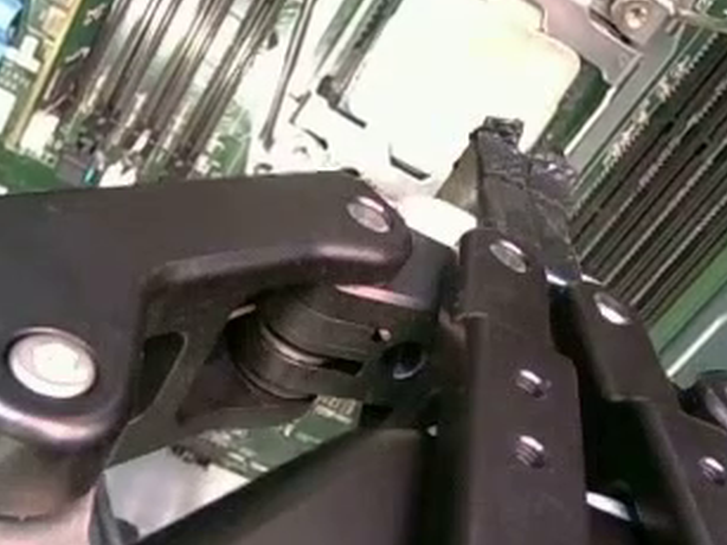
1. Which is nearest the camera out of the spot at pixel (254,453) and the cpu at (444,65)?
the cpu at (444,65)
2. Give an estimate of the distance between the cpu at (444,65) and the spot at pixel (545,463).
14.3 centimeters
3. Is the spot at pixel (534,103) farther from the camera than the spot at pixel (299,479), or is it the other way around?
the spot at pixel (534,103)
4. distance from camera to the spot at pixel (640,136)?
22.3 centimeters
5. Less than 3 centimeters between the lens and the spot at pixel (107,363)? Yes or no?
no
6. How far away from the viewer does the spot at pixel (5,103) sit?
23.3 centimeters
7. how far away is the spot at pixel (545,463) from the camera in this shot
8.2 centimeters
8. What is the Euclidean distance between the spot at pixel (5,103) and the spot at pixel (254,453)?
12.2 centimeters
